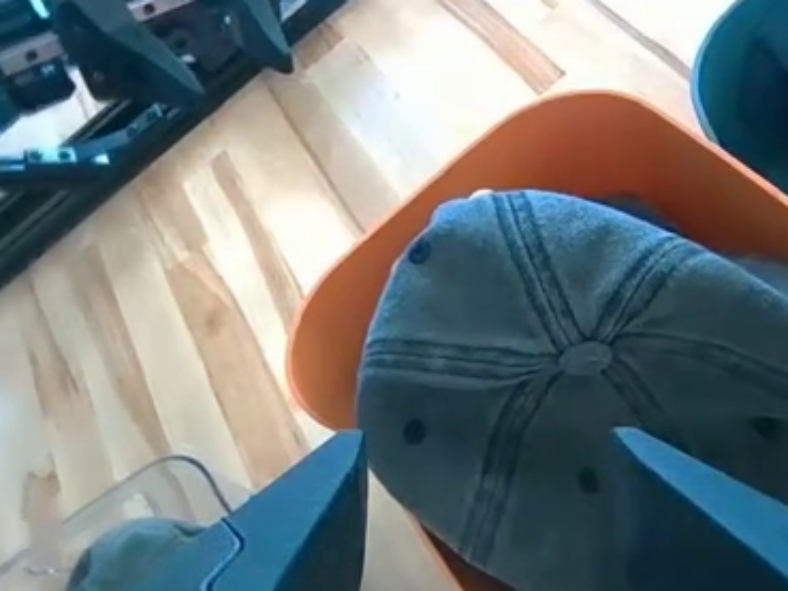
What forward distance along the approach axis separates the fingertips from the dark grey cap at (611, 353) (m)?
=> Along the gripper's pointing direction, the dark grey cap at (611, 353) lies ahead of the fingertips by 0.104 m.
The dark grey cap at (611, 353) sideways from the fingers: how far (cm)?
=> The lateral offset of the dark grey cap at (611, 353) from the gripper fingertips is 4.3 cm to the right.
